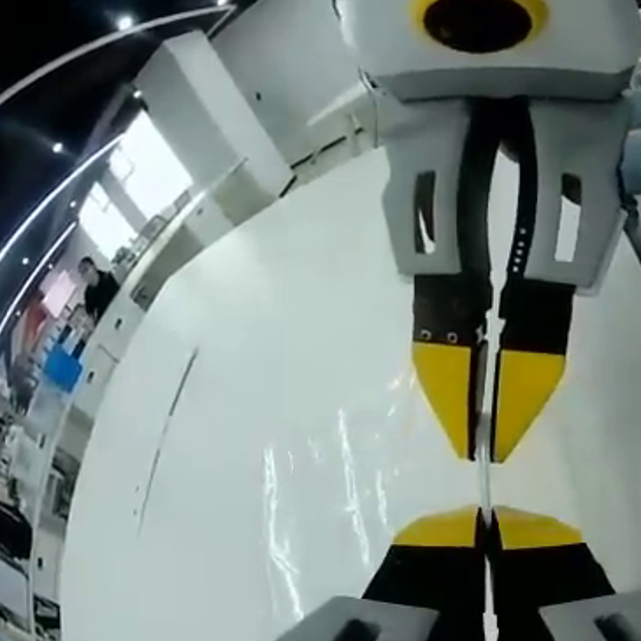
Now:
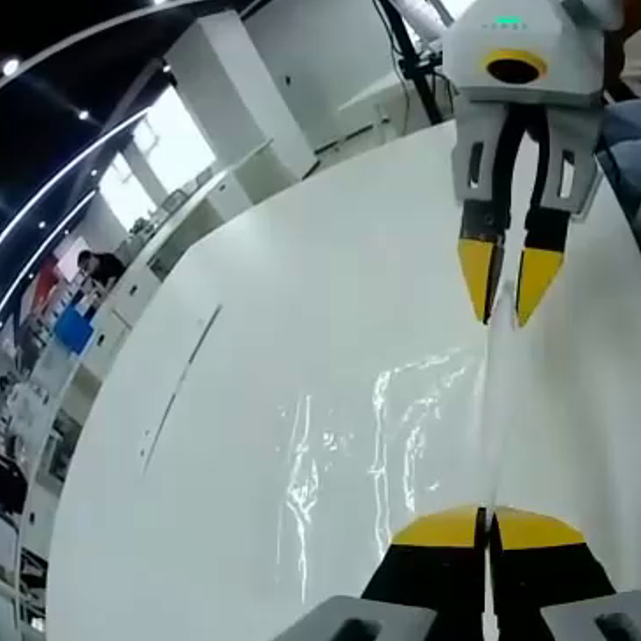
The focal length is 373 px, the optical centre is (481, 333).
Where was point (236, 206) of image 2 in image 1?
[214, 230]
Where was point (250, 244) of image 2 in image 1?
[228, 273]
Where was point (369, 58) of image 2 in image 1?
[337, 69]
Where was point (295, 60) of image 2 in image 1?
[264, 76]
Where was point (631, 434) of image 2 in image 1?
out of view
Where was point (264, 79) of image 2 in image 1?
[234, 97]
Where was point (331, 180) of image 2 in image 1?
[305, 198]
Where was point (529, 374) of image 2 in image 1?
hidden
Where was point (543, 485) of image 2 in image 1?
hidden
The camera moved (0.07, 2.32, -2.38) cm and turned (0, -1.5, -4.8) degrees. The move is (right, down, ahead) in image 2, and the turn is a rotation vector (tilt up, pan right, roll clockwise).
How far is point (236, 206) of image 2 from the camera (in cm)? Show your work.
Same point in image 1: (214, 230)
Lens distortion: too large to triangulate
Depth by eye ≈ 239.0 cm
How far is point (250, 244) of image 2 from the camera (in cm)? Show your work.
Same point in image 1: (228, 273)
Lens distortion: too large to triangulate
Depth by eye ≈ 64.2 cm
